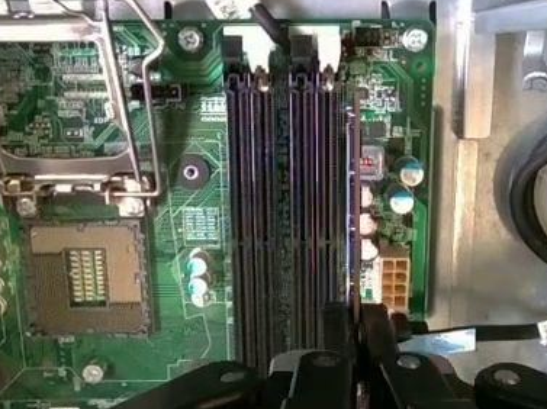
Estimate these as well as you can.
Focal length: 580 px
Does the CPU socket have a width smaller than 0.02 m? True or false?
false
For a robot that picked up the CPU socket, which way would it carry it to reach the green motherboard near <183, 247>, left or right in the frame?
right
